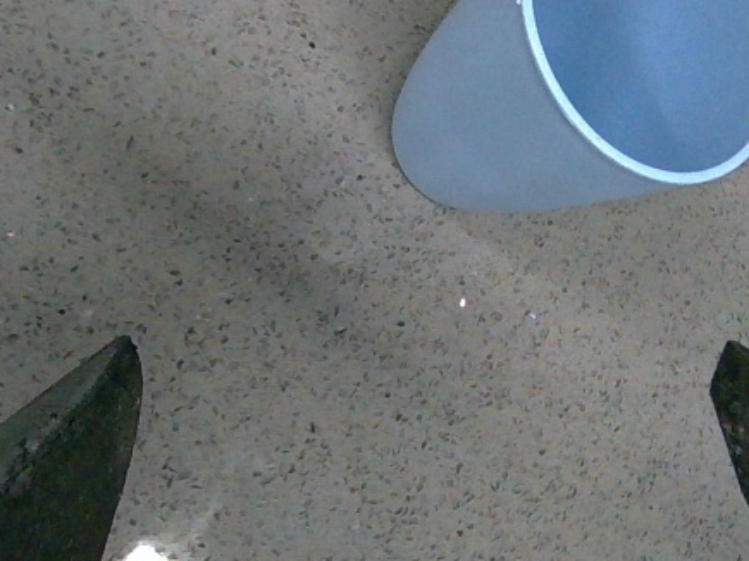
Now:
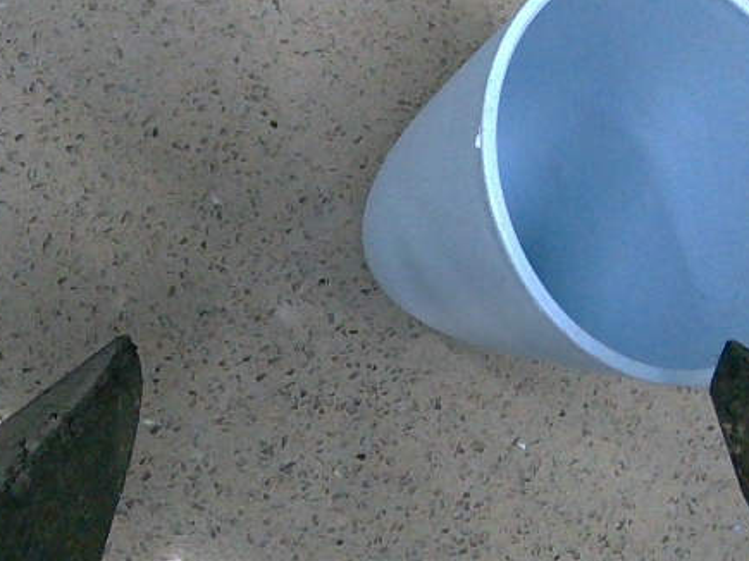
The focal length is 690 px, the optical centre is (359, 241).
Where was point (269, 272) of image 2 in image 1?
[316, 169]
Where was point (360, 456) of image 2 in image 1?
[400, 324]
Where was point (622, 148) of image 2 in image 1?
[610, 45]
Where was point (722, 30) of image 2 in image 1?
out of view
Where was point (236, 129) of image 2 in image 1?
[281, 49]
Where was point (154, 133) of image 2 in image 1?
[213, 51]
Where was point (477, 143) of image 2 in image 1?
[518, 1]
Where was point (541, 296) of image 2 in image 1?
[571, 114]
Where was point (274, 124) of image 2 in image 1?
[312, 45]
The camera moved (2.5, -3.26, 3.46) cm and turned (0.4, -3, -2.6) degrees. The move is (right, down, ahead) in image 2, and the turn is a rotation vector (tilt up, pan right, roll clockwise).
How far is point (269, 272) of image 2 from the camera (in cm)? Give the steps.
In image 1: (316, 169)
Lens distortion: small
Corrected for the turn = (316, 169) rotated by (-0.4, 3, 2.6) degrees = (355, 173)
Parallax in y = 173 − 272 = -99 px
Pixels from centre = 173 − 241 = -68 px
Depth = (focal length × move down − pixels from centre × move ahead) ÷ parallax = (690 × (-3.26) − (-68) × 3.46) ÷ (-99) = (-2249.4 − (-235.28)) ÷ (-99) = -2014.12 ÷ (-99) = 20.3 cm
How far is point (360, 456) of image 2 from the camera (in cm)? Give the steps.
In image 1: (400, 324)
Lens distortion: small
Corrected for the turn = (400, 324) rotated by (-0.4, 3, 2.6) degrees = (432, 332)
Parallax in y = 332 − 456 = -124 px
Pixels from centre = 332 − 241 = 91 px
Depth = (focal length × move down − pixels from centre × move ahead) ÷ parallax = (690 × (-3.26) − 91 × 3.46) ÷ (-124) = (-2249.4 − 314.86) ÷ (-124) = -2564.26 ÷ (-124) = 20.7 cm
